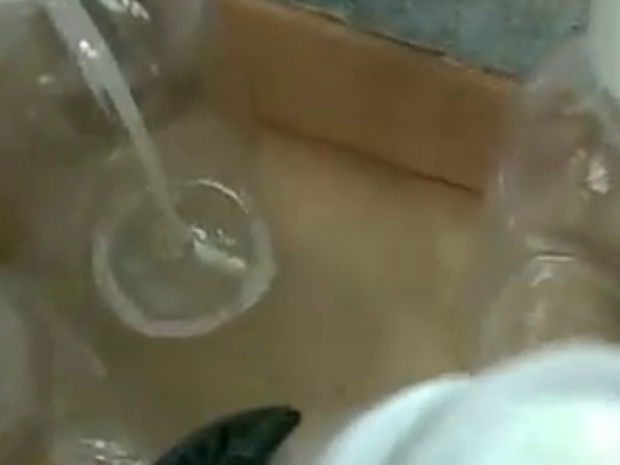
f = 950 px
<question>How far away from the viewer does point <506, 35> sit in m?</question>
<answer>0.225m</answer>
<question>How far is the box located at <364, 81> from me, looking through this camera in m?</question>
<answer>0.189m</answer>
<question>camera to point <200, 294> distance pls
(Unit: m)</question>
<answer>0.204m</answer>
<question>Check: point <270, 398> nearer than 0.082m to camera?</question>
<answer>No</answer>
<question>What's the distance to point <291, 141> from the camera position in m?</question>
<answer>0.216m</answer>
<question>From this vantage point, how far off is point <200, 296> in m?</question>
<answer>0.204m</answer>
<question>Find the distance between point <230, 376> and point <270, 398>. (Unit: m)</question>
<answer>0.009m</answer>
